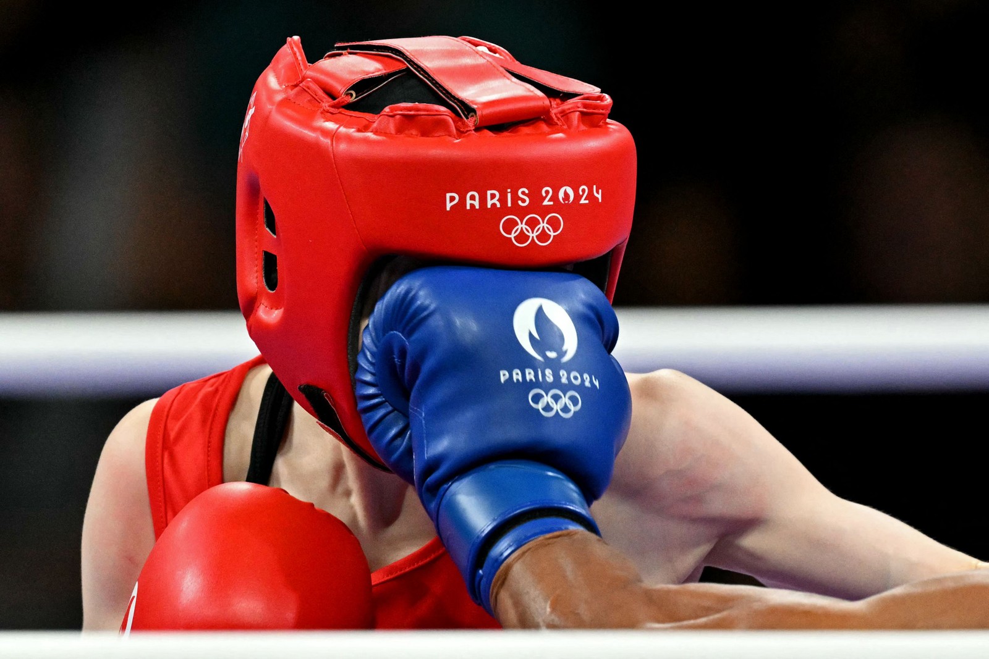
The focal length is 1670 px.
Input: What does the blue boxing glove near <496, 405> measure across in inches? Return JSON.
Output: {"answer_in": 5.5}
Input: Which one's further back, the red sleeveless jersey or the red boxing headgear near <411, 191>? Return JSON.
Output: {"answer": "red sleeveless jersey"}
Input: Straight-line distance, the blue boxing glove near <496, 405> to the red boxing headgear near <411, 191> in inches? Return JSON.
Output: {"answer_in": 5.9}
Input: Please tell me the depth of the blue boxing glove near <496, 405> as seen from the camera. [inches] Return JSON.
Output: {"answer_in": 34.2}
Input: Before the grasp: does the red boxing headgear near <411, 191> fit within a 20 inches grip aperture? Return JSON.
Output: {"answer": true}
Input: How far is the red boxing glove near <251, 566> from where the picture was taken in inches? Return JSON.
Output: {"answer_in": 37.7}
